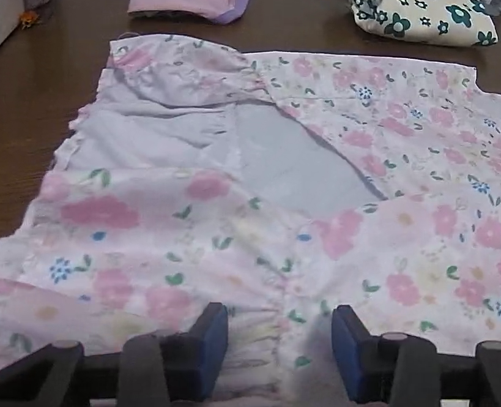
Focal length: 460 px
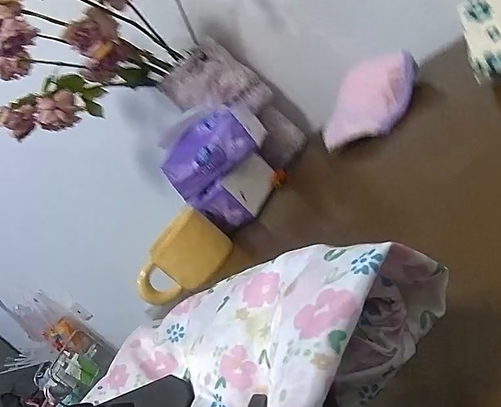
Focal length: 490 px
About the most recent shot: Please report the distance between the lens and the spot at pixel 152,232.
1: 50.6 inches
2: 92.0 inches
1
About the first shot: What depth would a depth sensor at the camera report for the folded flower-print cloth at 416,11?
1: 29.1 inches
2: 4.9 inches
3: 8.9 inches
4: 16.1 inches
4
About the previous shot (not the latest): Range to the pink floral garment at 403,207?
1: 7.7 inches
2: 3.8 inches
1
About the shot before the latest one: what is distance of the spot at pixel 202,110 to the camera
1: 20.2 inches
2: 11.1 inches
2
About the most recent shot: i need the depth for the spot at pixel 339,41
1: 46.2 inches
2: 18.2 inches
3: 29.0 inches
3
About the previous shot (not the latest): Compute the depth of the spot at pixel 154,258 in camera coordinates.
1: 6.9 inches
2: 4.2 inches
1
